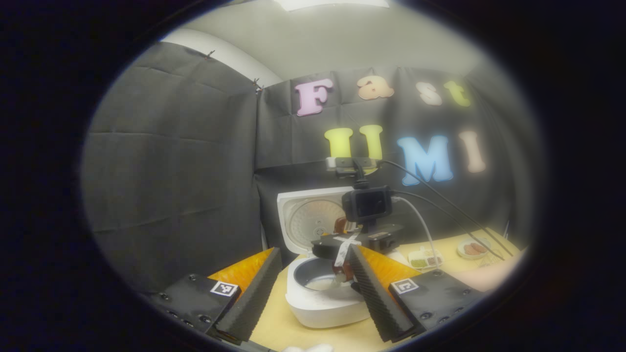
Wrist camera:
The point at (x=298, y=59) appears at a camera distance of 178 cm.
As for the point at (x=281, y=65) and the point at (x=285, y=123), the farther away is the point at (x=281, y=65).
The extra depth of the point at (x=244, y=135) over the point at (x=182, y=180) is 42 cm.
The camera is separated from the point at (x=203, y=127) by 68 cm.
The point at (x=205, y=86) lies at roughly 66 cm from the camera.
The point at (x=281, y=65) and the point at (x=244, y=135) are 199 cm apart.
